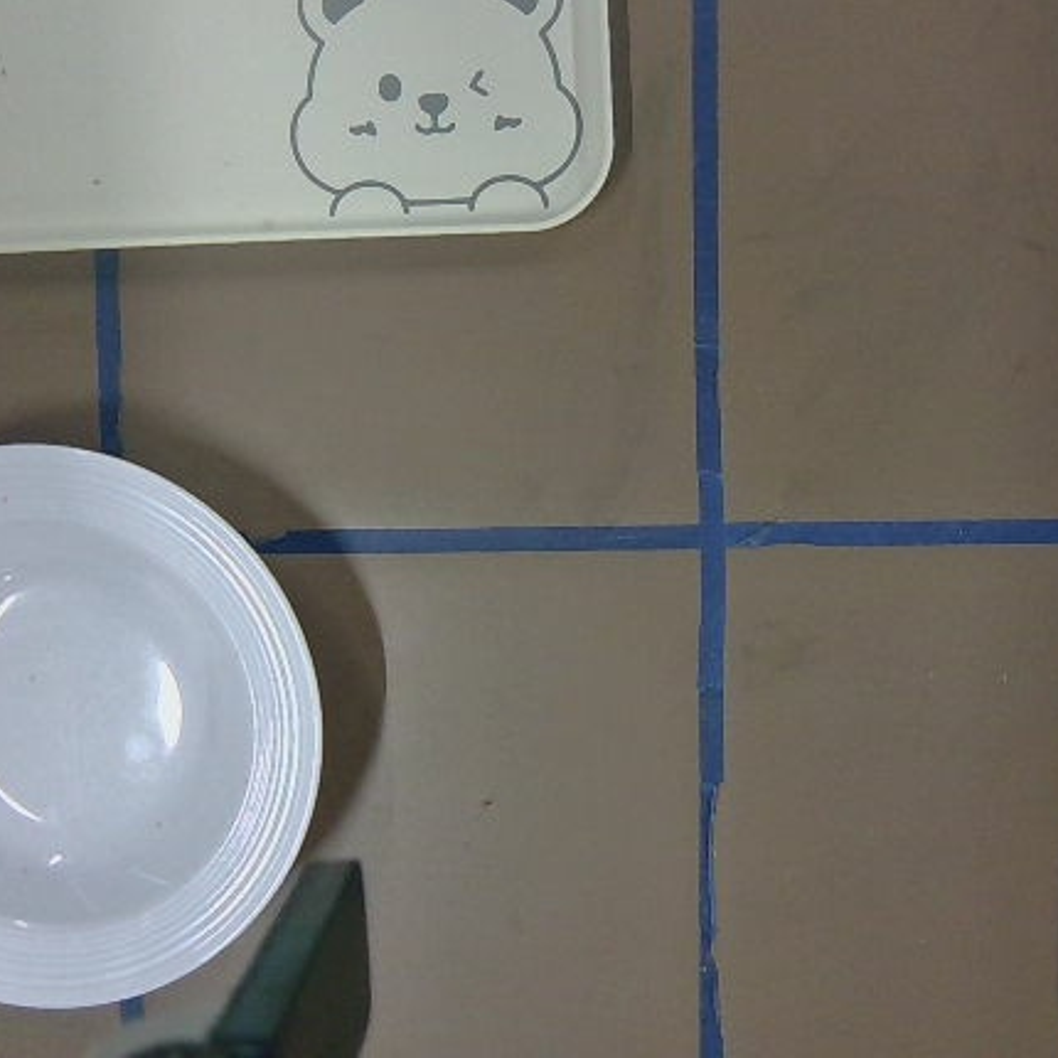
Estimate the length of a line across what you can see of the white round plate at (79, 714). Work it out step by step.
Real size: about 22.6 cm
Edges: (75, 451), (75, 1005)
Size in pixels = 1005 - 451 = 554 px
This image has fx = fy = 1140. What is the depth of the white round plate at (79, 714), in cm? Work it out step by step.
Depth = focal length * real size / size in pixels = 1140 * 22.6 / 554 = 46.5 cm
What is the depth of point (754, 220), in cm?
45.6
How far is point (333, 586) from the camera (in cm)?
47.2
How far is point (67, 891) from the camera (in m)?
0.468
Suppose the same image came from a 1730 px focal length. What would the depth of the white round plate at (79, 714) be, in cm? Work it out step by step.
Depth = focal length * real size / size in pixels = 1730 * 22.6 / 554 = 70.6 cm
